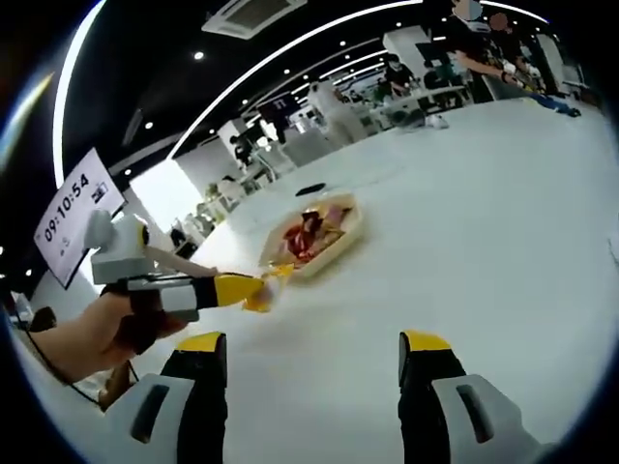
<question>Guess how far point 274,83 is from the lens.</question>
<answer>4.28 m.</answer>
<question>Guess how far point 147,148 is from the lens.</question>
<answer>3.04 m.</answer>
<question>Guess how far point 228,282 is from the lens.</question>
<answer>0.17 m.</answer>
